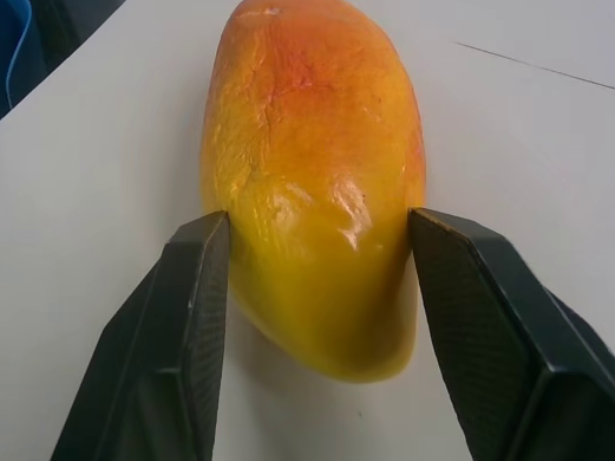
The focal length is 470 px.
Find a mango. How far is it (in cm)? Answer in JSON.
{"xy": [308, 171], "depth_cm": 9.0}
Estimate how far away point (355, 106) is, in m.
0.099
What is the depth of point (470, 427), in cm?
7.4
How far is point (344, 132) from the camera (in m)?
0.095
